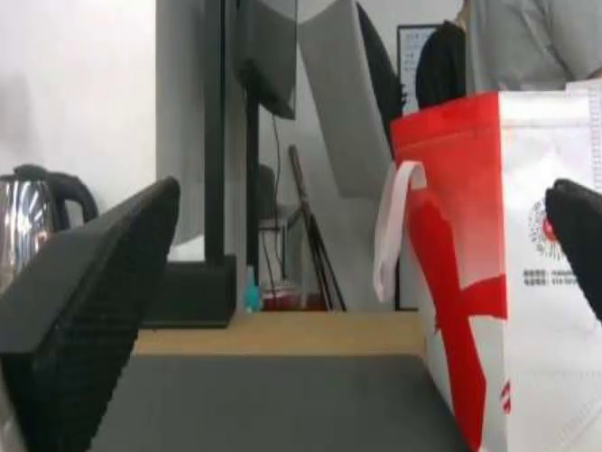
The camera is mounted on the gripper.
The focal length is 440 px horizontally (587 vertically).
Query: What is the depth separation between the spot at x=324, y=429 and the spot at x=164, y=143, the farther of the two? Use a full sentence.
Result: The additional distance from the camera to the spot at x=164, y=143, beyond the spot at x=324, y=429, is 21.0 inches.
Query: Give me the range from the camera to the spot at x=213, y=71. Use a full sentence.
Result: The camera is separated from the spot at x=213, y=71 by 42.5 inches.
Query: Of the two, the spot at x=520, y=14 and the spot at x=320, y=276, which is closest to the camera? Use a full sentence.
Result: Of the two, the spot at x=520, y=14 and the spot at x=320, y=276, the one nearest the camera is the spot at x=520, y=14.
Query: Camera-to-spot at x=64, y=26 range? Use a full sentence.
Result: The scene depth at the spot at x=64, y=26 is 38.6 inches.
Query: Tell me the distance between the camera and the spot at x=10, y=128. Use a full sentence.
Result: The spot at x=10, y=128 is at a depth of 39.5 inches.
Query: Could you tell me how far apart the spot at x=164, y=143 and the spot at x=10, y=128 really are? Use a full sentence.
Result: The direct distance between the spot at x=164, y=143 and the spot at x=10, y=128 works out to 13.1 inches.
